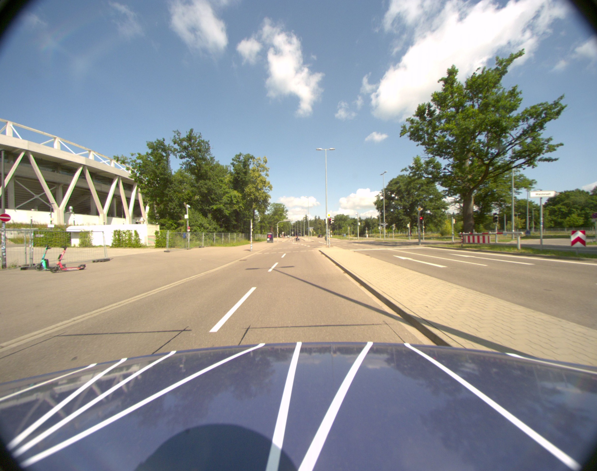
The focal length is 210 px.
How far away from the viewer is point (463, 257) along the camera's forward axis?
40.9 feet

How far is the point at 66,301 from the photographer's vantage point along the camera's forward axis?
5.83 metres

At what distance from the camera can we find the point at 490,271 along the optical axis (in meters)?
8.17

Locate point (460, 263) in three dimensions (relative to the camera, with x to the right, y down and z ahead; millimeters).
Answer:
(7700, 1238, 10037)

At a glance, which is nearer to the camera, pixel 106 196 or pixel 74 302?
pixel 74 302

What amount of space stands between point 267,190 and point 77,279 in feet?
137

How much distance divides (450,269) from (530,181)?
40337mm

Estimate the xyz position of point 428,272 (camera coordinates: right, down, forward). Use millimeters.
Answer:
(5090, 1388, 8289)

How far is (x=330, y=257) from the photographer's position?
546 inches

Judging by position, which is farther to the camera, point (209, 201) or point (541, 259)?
point (209, 201)

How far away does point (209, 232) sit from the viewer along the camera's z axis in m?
32.5

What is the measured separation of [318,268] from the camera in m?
10.5

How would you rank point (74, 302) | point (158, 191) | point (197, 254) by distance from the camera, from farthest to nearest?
point (158, 191)
point (197, 254)
point (74, 302)

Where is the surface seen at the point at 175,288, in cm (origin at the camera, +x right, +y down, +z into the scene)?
(-439, 177, 739)

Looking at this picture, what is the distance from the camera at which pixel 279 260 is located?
14.5 metres

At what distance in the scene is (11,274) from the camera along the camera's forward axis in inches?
391

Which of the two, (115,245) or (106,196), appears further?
(106,196)

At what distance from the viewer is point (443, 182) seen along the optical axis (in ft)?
70.8

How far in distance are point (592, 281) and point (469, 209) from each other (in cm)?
1773

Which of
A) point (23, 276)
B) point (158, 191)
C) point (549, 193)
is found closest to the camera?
point (23, 276)

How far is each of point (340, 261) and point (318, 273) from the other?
8.97 ft

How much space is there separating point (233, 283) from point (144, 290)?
2.85 metres

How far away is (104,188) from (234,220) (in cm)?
5361
